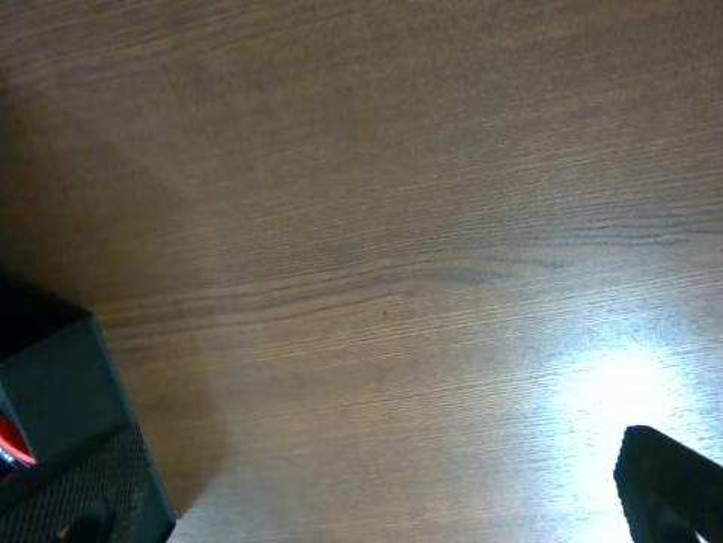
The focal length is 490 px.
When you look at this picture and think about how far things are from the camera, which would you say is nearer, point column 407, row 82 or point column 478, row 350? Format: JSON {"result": "point column 407, row 82"}
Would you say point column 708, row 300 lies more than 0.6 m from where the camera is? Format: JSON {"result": false}
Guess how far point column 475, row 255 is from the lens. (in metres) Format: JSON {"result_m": 0.308}
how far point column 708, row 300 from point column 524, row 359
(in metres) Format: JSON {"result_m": 0.122}
